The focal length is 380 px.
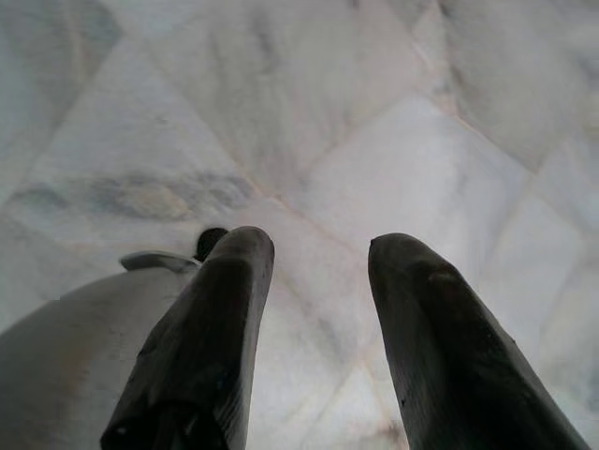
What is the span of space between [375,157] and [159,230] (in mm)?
384

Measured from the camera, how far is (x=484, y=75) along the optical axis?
0.66 metres

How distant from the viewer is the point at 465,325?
0.06 metres

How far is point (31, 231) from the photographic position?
0.61m

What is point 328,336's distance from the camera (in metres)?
0.65

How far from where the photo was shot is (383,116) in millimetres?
647

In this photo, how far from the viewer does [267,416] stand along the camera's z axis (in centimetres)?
64.9

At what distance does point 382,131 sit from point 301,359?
416mm

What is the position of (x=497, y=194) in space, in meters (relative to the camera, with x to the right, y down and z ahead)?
(0.354, -0.050, 0.668)

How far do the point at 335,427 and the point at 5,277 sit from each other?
0.61 meters

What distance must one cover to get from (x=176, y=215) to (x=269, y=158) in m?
0.18

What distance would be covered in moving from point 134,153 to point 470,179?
578 millimetres

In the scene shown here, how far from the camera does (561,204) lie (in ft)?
2.23

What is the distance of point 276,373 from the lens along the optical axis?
2.127ft

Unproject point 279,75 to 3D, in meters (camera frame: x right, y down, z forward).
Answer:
(-0.033, -0.247, 0.634)

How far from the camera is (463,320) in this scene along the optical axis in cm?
6.1

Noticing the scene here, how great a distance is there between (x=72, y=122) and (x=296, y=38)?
15.56 inches

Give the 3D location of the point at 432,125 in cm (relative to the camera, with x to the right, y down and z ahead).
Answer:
(23.4, -16.9, 65.5)
